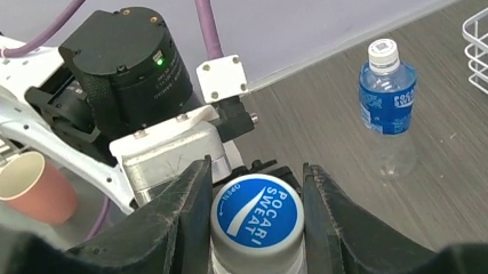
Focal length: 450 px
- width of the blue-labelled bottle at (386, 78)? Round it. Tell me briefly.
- 5 centimeters wide.
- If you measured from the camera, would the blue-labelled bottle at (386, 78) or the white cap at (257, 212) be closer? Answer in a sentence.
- The closer one is the white cap.
